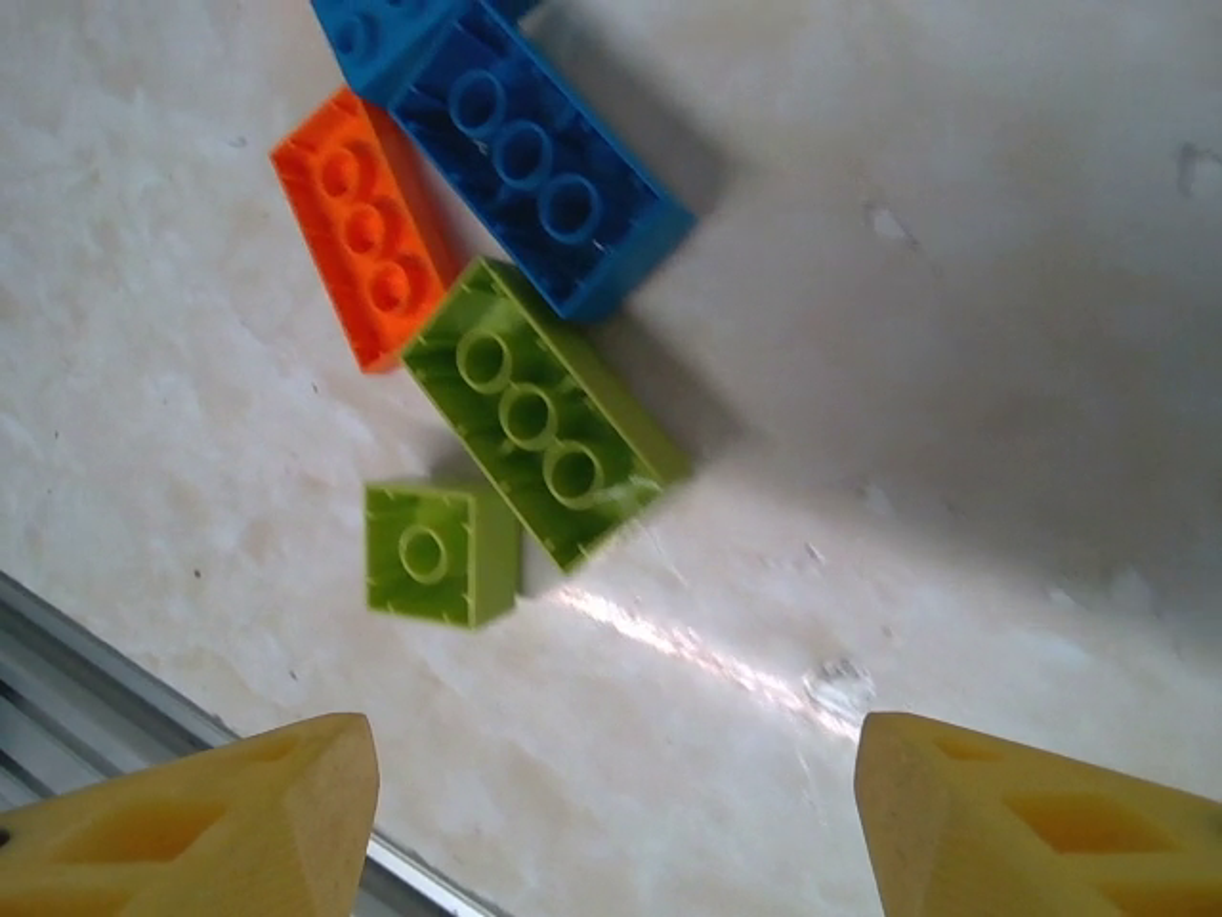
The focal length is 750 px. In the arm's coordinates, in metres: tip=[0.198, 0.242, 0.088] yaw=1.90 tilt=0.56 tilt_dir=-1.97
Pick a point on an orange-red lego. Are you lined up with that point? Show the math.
Orange-red lego: at (350, 172)
Where the gripper would land: (766, 598)
Offset right in the image ≈ -0.103 m
Offset up in the image ≈ 0.101 m
Image right, in the arm's axes = (cos(yaw), sin(yaw)) = (cos(1.90), sin(1.90)) = (-0.323, 0.946)
Image up, in the arm's axes = (-sin(yaw), cos(yaw)) = (-0.946, -0.323)
Move = offset right * image right + offset up * image up = -0.103 * (-0.323, 0.946) + 0.101 * (-0.946, -0.323) = (-0.062, -0.130) m
New position = tip + move = (0.198, 0.242) + (-0.062, -0.130) = (0.136, 0.112) m
Length of the move = sqrt((-0.062)^2 + (-0.130)^2) = 0.144 m
Lined up (within 0.02 m)? 0.144 >= 0.02, so no
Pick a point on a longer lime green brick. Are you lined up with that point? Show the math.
Longer lime green brick: at (554, 428)
Where the gripper would land: (766, 598)
Offset right in the image ≈ -0.039 m
Offset up in the image ≈ 0.038 m
Image right, in the arm's axes = (cos(yaw), sin(yaw)) = (cos(1.90), sin(1.90)) = (-0.323, 0.946)
Image up, in the arm's axes = (-sin(yaw), cos(yaw)) = (-0.946, -0.323)
Move = offset right * image right + offset up * image up = -0.039 * (-0.323, 0.946) + 0.038 * (-0.946, -0.323) = (-0.023, -0.049) m
New position = tip + move = (0.198, 0.242) + (-0.023, -0.049) = (0.175, 0.193) m
Length of the move = sqrt((-0.023)^2 + (-0.049)^2) = 0.054 m
Lined up (within 0.02 m)? 0.054 >= 0.02, so no
